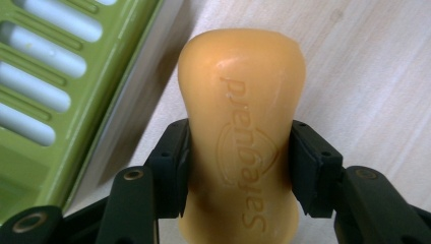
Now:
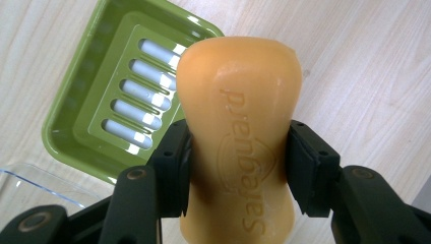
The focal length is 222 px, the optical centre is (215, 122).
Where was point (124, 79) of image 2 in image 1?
[9, 23]
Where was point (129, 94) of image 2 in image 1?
[20, 51]
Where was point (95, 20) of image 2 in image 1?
out of view
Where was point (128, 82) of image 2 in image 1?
[18, 30]
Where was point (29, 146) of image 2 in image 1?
out of view
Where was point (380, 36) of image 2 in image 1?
out of view
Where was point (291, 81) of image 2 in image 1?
moved
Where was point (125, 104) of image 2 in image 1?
[14, 69]
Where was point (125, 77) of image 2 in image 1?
[10, 21]
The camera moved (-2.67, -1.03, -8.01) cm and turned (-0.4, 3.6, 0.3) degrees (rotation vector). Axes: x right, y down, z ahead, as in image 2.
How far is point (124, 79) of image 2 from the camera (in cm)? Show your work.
Match in image 1: (9, 23)
Lens distortion: small
Without the rotation = (9, 23) rotated by (0.4, -3.6, -0.3) degrees = (-20, 16)
Parallax in x = -20 − 124 = -144 px
Pixels from centre = -20 − 215 = -235 px
Depth = (focal length × move right − pixels from centre × move ahead) / parallax = (222 × (-2.67) − (-235) × (-8.01)) / (-144) = (-592.74 − 1882.35) / (-144) = -2475.09 / (-144) = 17.2 cm
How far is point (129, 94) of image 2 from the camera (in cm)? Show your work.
Match in image 1: (20, 51)
Lens distortion: small
Without the rotation = (20, 51) rotated by (0.4, -3.6, -0.3) degrees = (-7, 46)
Parallax in x = -7 − 129 = -136 px
Pixels from centre = -7 − 215 = -222 px
Depth = (focal length × move right − pixels from centre × move ahead) / parallax = (222 × (-2.67) − (-222) × (-8.01)) / (-136) = (-592.74 − 1778.22) / (-136) = -2370.96 / (-136) = 17.4 cm
